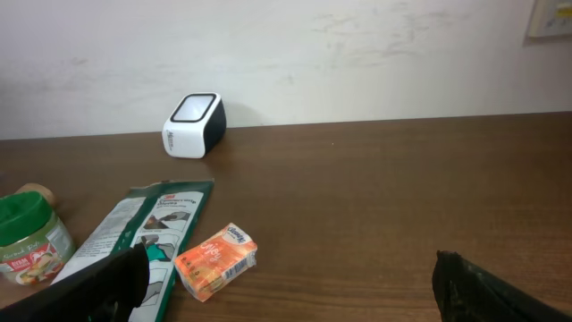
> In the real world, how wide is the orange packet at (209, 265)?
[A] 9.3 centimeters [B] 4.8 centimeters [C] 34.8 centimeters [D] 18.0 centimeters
B
